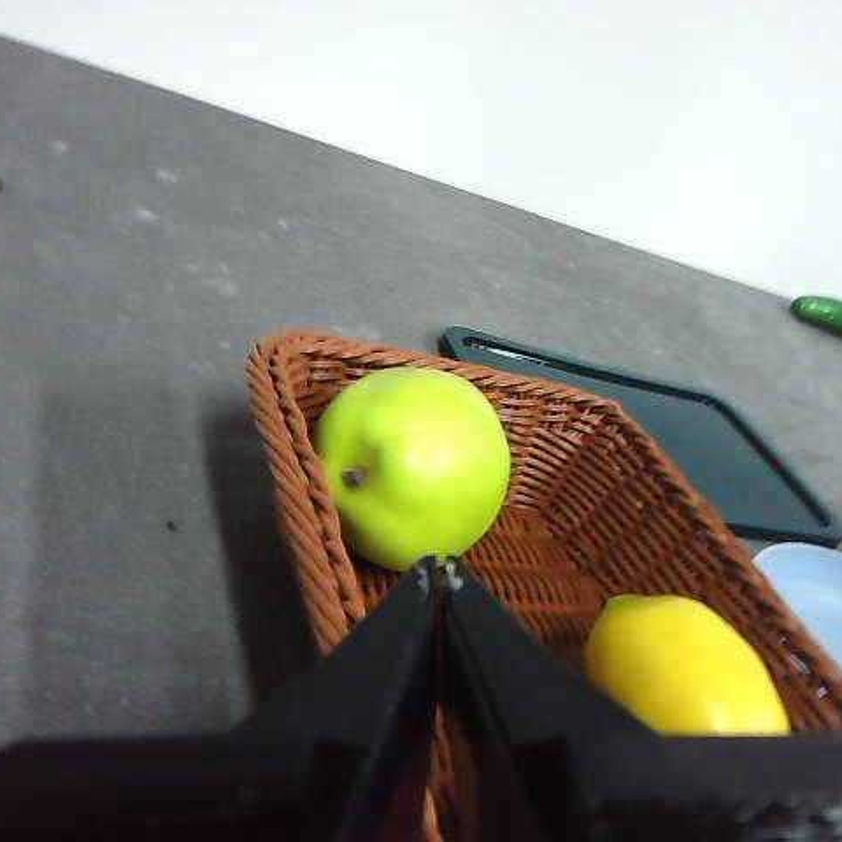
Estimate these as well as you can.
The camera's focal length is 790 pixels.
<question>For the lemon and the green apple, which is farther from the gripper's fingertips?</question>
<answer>The lemon</answer>
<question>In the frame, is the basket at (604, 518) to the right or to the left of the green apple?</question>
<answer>Right</answer>
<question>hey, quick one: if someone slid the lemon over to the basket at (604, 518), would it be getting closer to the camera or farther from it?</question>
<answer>Farther</answer>
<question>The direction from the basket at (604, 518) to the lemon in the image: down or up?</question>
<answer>Down</answer>
